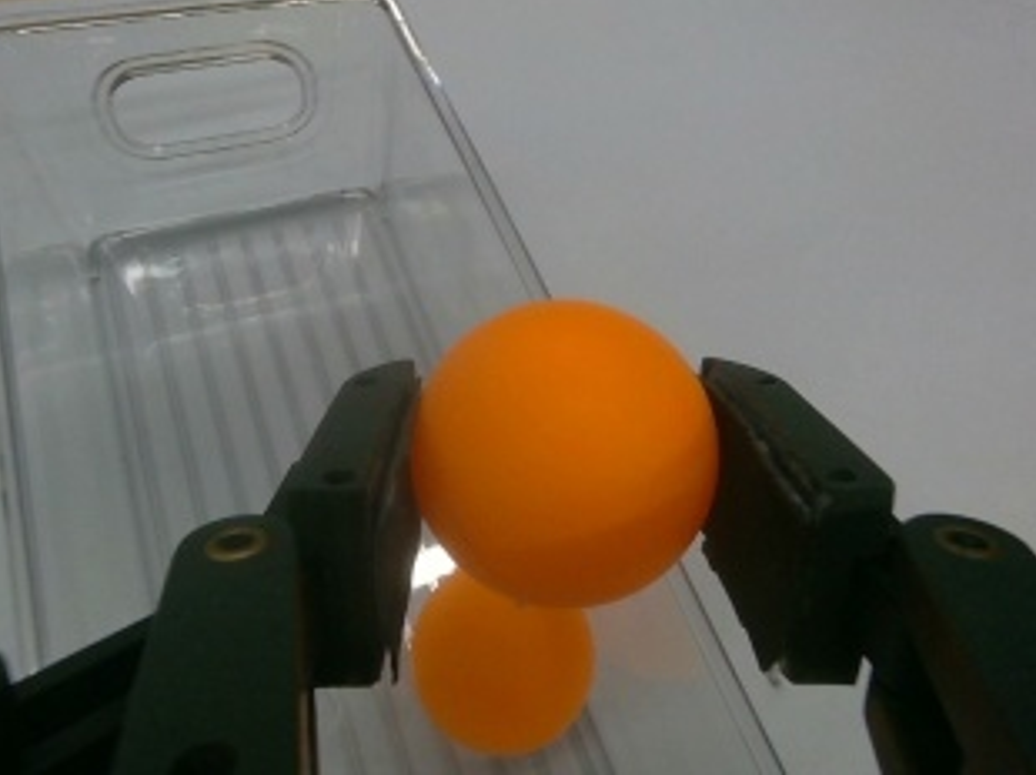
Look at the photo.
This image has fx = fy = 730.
The orange ball seen at (563, 455) lies at roughly 0.08 m from the camera.
The orange ball seen at (563, 455) measures 0.04 m across.
